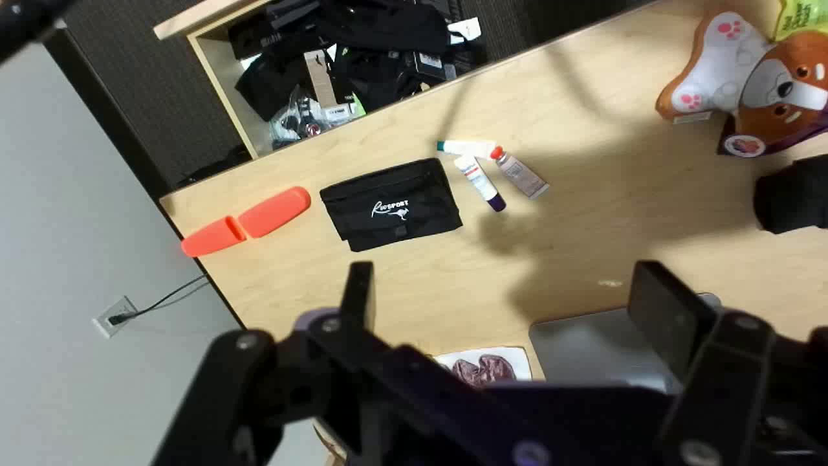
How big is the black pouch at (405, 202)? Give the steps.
Physical size ~ 16.6 cm
Opposite edges: (332, 221), (450, 191)
Apparent size = sqrt((450 - 332)**2 + (221 - 191)**2) = 122 px
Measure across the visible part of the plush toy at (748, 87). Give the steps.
Physical size ~ 11.5 cm
Opposite edges: (733, 154), (761, 35)
Apparent size = sqrt((761 - 733)**2 + (154 - 35)**2) = 122 px
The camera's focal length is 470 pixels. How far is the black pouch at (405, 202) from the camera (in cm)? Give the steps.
Depth = focal length * physical size / apparent size = 470 * 16.6 / 122 = 64.0 cm
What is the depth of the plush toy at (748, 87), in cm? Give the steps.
Depth = focal length * physical size / apparent size = 470 * 11.5 / 122 = 44.3 cm
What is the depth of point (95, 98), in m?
1.486
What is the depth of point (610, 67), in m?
0.499
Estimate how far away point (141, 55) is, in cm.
145.1
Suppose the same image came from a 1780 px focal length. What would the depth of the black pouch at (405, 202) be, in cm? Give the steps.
Depth = focal length * physical size / apparent size = 1780 * 16.6 / 122 = 242.2 cm
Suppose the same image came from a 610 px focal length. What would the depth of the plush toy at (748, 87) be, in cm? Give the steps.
Depth = focal length * physical size / apparent size = 610 * 11.5 / 122 = 57.5 cm
